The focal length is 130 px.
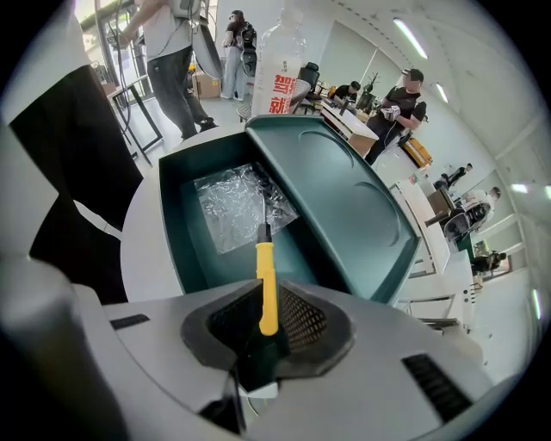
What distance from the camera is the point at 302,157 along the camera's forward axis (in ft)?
0.46

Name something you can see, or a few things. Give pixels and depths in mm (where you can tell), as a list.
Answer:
- crumpled clear plastic bag (238, 201)
- dark green box (345, 201): 124 mm
- red label (281, 82)
- yellow-handled screwdriver (268, 288): 89 mm

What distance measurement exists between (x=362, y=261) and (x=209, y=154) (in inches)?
8.29

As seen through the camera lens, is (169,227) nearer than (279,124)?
Yes

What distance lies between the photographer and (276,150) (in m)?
0.14

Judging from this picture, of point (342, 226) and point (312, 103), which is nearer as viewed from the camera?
point (342, 226)

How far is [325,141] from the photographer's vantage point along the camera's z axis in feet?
0.53

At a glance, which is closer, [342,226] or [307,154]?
[342,226]

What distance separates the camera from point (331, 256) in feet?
0.33

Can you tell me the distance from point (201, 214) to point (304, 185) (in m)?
0.13

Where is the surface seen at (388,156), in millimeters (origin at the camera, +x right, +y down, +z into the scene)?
(2941, -1579, 2491)

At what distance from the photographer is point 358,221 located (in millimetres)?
117

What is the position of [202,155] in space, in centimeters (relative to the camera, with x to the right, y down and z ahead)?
(-9.2, -8.1, 14.6)

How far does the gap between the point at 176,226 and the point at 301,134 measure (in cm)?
18.9

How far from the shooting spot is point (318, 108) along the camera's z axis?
8.937 feet

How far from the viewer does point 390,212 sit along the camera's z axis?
131mm

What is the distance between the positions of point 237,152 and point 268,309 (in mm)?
185

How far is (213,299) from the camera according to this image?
6.3 centimetres
